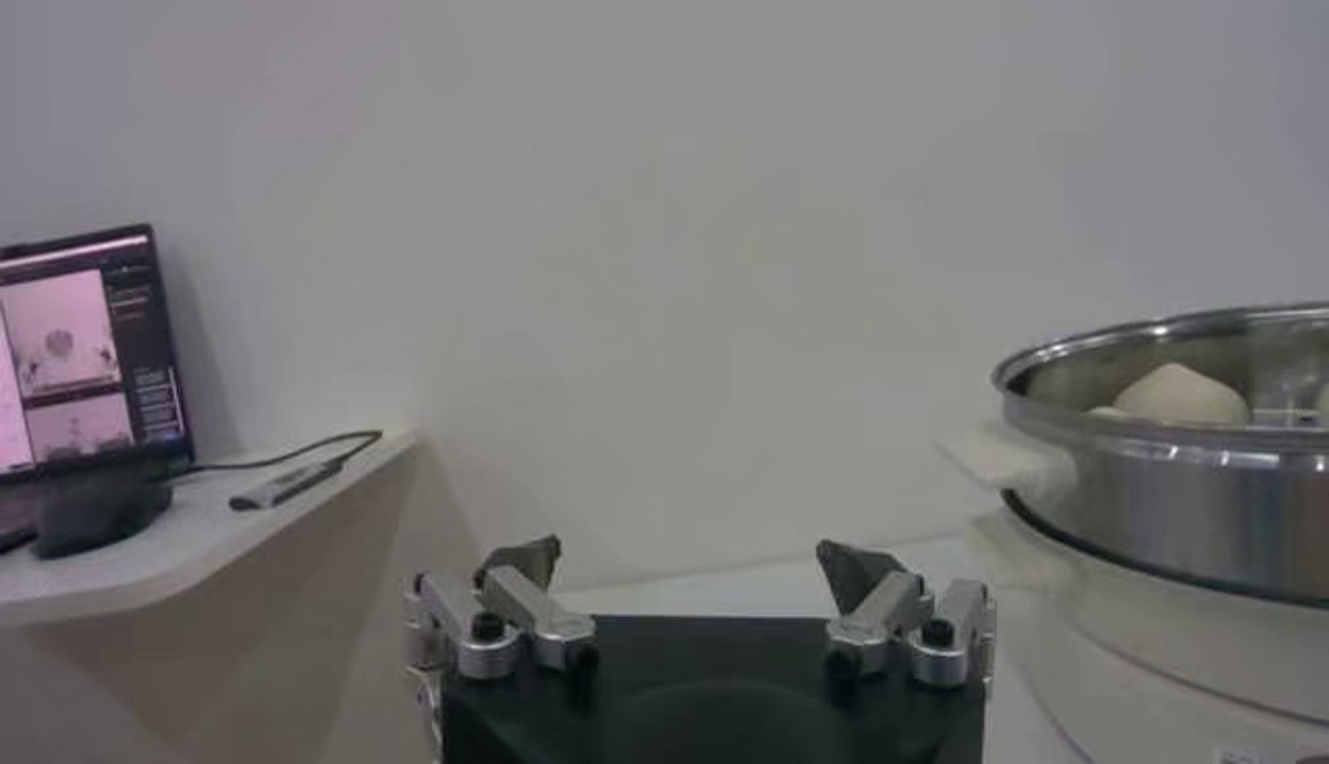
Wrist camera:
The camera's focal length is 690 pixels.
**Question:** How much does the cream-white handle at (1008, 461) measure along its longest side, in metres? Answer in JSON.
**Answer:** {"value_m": 0.07}

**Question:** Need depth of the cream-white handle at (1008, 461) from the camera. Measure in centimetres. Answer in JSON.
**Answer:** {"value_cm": 36}

